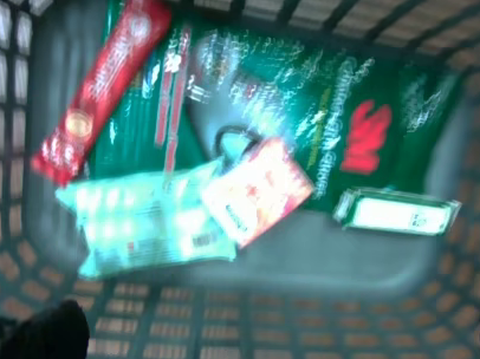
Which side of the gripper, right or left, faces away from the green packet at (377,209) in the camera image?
left
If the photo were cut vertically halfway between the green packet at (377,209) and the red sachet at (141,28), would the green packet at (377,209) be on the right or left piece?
right
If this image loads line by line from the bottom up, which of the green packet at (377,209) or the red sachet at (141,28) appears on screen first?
the green packet
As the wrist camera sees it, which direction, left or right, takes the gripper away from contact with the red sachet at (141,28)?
right
